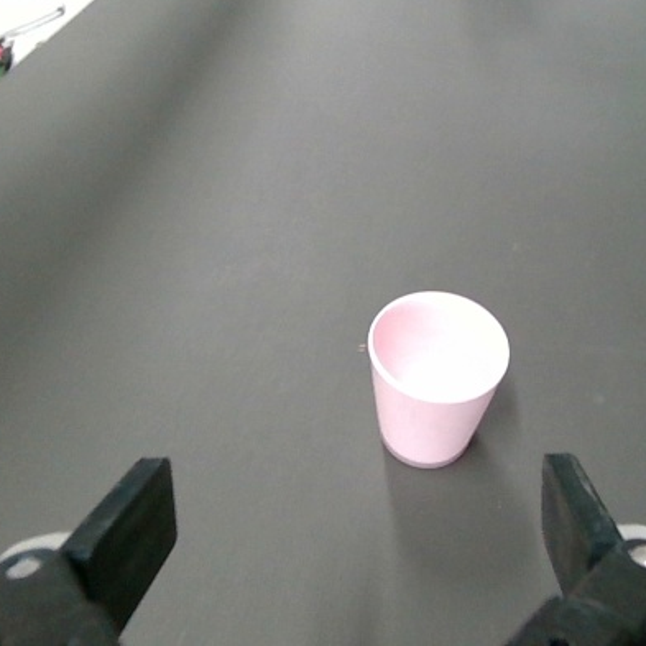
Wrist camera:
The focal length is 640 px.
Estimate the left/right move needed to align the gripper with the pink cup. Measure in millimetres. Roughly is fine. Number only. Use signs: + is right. +31
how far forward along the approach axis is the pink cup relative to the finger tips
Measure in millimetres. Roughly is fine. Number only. 212
